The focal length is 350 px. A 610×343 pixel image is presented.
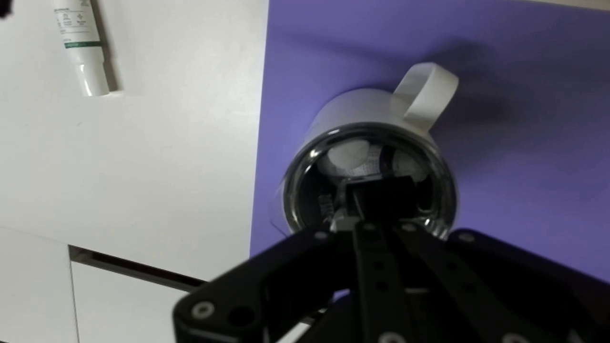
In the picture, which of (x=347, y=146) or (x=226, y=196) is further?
(x=226, y=196)

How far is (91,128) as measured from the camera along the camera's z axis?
0.29 meters

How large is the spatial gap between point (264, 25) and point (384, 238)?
181 millimetres

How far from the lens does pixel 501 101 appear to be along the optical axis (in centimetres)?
23.6

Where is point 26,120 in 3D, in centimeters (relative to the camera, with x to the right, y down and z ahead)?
(-23.9, -4.5, 29.9)

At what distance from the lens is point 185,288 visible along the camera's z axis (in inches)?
13.88

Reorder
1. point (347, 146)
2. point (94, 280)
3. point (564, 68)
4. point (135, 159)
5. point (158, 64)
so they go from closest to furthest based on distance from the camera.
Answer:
1. point (347, 146)
2. point (564, 68)
3. point (158, 64)
4. point (135, 159)
5. point (94, 280)

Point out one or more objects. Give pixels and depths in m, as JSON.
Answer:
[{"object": "cup", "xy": [360, 107], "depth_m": 0.188}]

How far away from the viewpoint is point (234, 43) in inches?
9.75

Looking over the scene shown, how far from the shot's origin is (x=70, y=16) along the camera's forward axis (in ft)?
0.78

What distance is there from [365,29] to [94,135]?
0.770ft

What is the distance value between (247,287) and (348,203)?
8.6 centimetres

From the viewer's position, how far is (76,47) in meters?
0.24

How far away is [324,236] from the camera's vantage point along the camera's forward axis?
12.0cm

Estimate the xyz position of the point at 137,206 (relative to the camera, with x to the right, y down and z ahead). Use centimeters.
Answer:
(-15.3, 3.0, 31.7)

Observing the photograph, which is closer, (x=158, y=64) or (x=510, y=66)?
(x=510, y=66)

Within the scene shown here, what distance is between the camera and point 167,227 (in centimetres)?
32.2

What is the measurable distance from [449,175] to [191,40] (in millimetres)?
199
